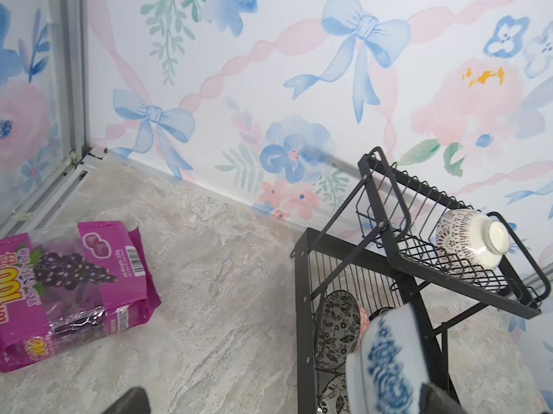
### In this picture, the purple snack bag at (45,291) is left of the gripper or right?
left

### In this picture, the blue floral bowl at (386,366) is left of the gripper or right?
right

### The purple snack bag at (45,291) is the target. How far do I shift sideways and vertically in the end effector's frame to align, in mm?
left by 256 millimetres, down by 96 millimetres

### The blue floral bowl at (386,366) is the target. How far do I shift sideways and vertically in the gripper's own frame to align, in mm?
right by 70 millimetres, down by 76 millimetres

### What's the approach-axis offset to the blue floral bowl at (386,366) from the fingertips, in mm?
76 millimetres

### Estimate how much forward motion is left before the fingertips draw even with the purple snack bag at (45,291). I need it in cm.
18.3 centimetres

